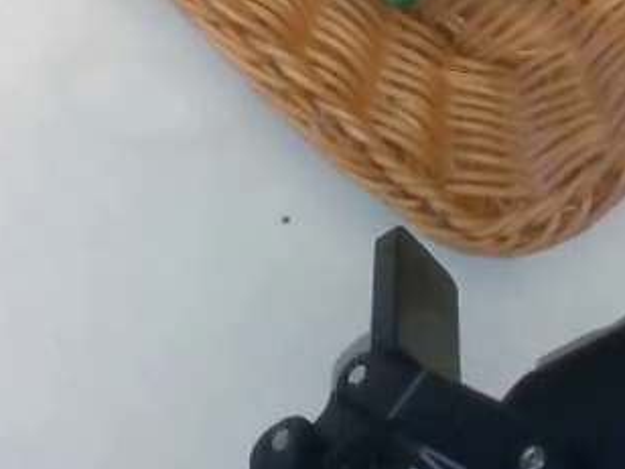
**Estimate, in the real 3D scene, the distance from the point at [141, 313] to the point at [197, 301].**
2.2 cm

**From where this photo was taken, how far away is the point at [479, 104]?**
36.5 cm

**Looking at this photo, is the point at [39, 86] farther from the camera than the point at [262, 63]?**
yes

**What's the camera's distance to the point at [197, 301]?**
44.0 cm

